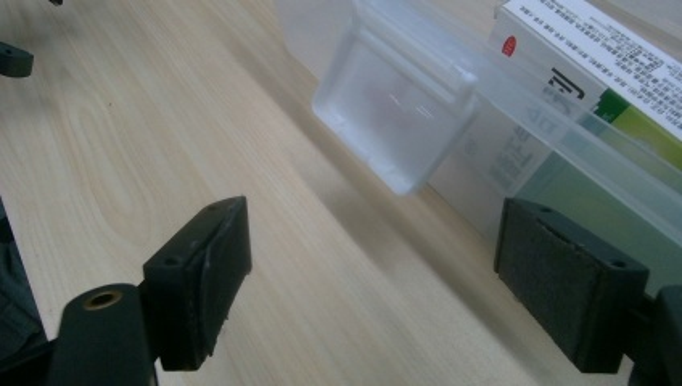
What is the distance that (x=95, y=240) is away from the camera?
0.672 ft

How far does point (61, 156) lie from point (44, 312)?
0.104m

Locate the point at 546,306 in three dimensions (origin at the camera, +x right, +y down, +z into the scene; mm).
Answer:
(47, 26, 80)

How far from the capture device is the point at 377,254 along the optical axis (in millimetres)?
192

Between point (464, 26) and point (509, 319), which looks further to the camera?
point (464, 26)

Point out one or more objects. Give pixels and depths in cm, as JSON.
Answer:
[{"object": "carton", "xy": [594, 61], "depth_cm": 11.8}]

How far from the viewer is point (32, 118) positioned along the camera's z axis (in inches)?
9.84

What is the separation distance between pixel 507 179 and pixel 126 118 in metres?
0.247

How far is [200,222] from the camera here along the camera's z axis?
0.082m

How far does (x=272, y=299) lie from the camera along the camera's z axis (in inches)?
7.25

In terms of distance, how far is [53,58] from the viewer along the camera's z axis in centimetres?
27.6

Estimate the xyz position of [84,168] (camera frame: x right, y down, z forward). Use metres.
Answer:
(-0.169, -0.016, 0.229)

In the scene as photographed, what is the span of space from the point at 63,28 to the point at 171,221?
220mm

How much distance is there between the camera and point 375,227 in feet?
0.651

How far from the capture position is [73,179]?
22.5 centimetres

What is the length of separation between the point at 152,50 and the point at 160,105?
0.059 metres

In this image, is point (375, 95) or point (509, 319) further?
point (509, 319)

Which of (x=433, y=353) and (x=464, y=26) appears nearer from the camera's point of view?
(x=433, y=353)
